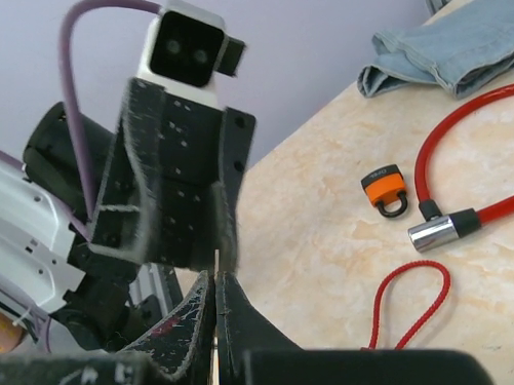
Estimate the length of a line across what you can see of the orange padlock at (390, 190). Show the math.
Real span ~ 4.1 cm
Edges: (370, 201), (404, 184)
Span in the image = sqrt((404 - 370)**2 + (201 - 184)**2) = 38 px
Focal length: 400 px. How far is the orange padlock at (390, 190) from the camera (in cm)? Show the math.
Distance = focal length * real span / span in the image = 400 * 4.1 / 38 = 43.2 cm
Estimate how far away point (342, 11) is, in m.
0.74
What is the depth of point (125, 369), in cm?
3.3
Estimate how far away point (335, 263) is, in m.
0.45
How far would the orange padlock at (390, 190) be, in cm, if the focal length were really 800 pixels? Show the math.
Distance = focal length * real span / span in the image = 800 * 4.1 / 38 = 86.3 cm
